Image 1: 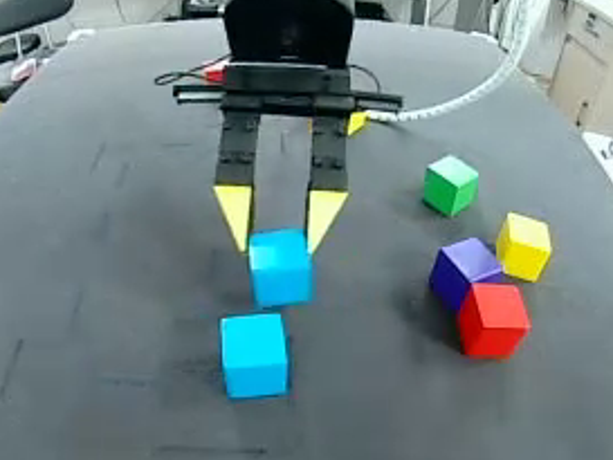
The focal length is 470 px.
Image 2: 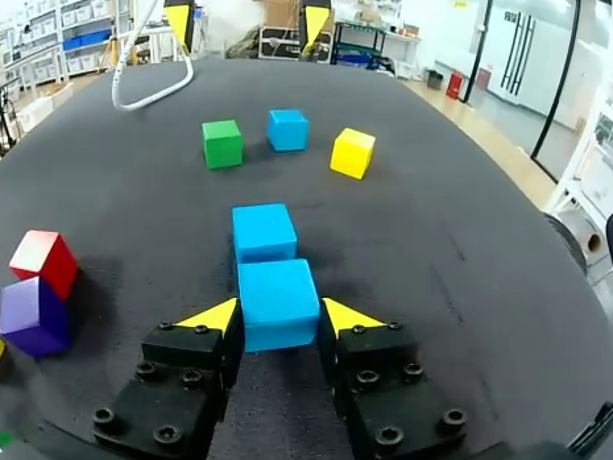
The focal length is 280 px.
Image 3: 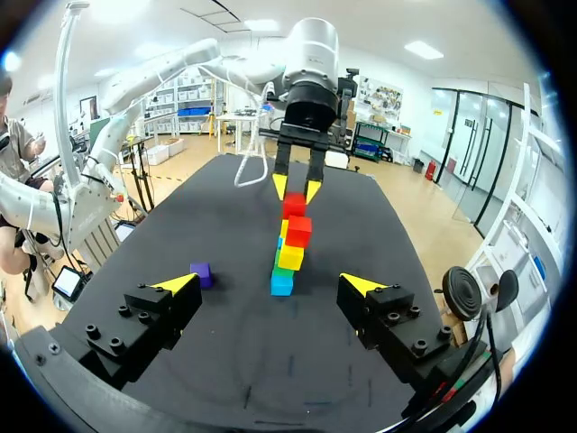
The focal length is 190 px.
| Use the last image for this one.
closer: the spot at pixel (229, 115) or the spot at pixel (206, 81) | spot at pixel (229, 115) |
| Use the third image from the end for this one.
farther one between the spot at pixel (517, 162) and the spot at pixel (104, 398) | spot at pixel (517, 162) |
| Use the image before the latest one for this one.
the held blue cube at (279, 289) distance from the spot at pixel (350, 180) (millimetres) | 150 |
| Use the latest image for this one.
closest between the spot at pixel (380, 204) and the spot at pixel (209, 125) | spot at pixel (380, 204) |
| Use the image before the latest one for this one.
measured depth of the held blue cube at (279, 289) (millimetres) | 108 |
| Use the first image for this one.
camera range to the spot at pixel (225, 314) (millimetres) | 266 |
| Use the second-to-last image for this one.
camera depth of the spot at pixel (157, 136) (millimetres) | 249 |
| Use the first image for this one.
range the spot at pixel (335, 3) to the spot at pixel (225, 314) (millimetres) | 181 |
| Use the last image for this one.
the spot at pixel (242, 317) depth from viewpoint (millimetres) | 242 |
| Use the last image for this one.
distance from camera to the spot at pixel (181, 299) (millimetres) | 76 |
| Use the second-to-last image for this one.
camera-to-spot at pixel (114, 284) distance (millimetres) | 131 |
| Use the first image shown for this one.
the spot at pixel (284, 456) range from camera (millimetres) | 204 |
